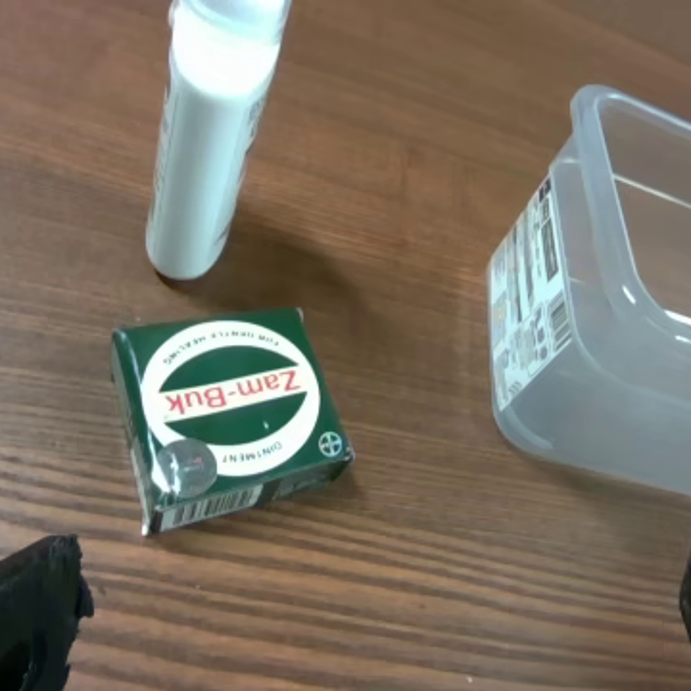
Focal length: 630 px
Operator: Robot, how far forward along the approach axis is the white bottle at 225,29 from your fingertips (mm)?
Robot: 128
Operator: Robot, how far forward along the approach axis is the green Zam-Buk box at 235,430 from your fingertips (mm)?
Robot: 87
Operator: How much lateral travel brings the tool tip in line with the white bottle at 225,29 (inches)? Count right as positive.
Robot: -1.8
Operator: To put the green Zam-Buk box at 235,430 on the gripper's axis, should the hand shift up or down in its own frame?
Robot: down
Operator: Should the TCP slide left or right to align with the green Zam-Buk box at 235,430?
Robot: left
